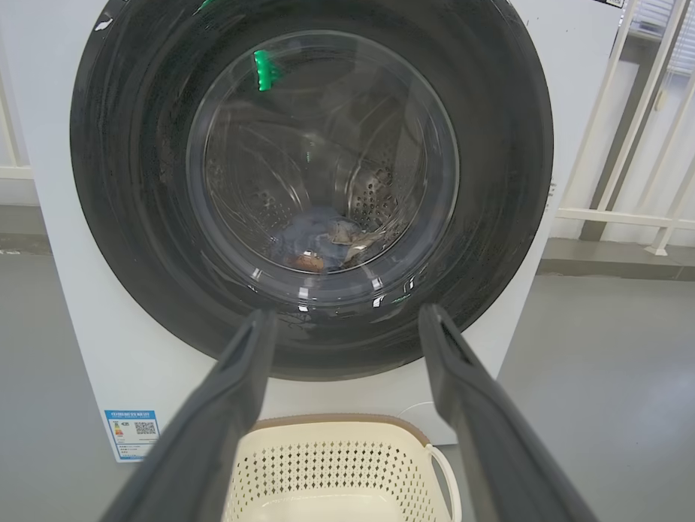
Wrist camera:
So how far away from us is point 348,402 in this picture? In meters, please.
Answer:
approx. 0.538 m
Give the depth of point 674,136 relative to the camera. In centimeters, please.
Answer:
approx. 105.0 cm
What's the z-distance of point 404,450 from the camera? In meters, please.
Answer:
approx. 0.515 m
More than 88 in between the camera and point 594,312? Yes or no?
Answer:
no
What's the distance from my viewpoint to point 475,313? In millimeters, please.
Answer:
approx. 434 mm
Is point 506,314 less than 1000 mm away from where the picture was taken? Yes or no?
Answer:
yes
